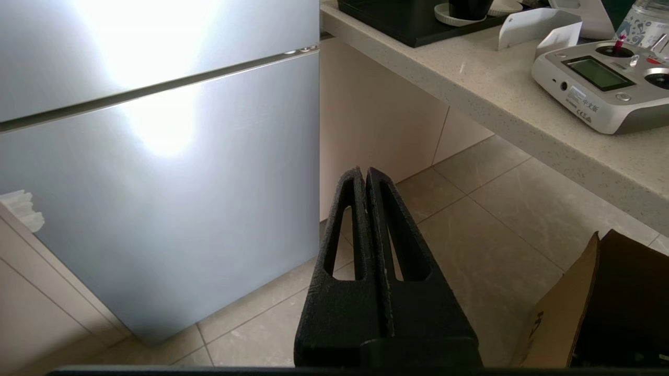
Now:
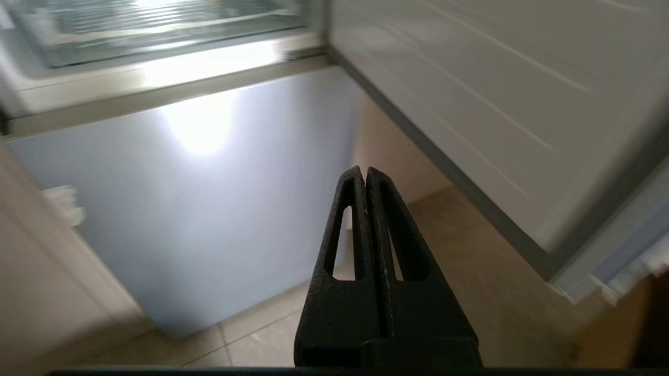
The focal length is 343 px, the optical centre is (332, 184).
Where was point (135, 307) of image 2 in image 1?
[107, 315]
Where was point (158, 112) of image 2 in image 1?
[115, 109]
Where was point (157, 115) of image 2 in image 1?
[115, 113]
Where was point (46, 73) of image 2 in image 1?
out of view
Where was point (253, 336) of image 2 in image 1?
[232, 333]
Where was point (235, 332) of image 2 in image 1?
[214, 331]
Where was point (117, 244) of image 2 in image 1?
[83, 249]
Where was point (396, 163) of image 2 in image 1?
[365, 152]
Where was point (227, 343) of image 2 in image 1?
[206, 343]
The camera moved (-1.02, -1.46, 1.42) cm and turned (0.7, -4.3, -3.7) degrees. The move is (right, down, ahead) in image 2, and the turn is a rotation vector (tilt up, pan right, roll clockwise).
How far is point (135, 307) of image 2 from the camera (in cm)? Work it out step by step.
In image 1: (107, 315)
Lens distortion: small
Without the rotation = (107, 315) rotated by (-0.7, 4.3, 3.7) degrees = (134, 300)
Parallax in y = 300 - 307 = -7 px, too small to triangulate
Depth ≈ 97.8 cm
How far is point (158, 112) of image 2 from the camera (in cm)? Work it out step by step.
In image 1: (115, 109)
Lens distortion: small
Without the rotation = (115, 109) rotated by (-0.7, 4.3, 3.7) degrees = (155, 104)
Parallax in y = 104 - 112 = -8 px, too small to triangulate
Depth ≈ 57.1 cm
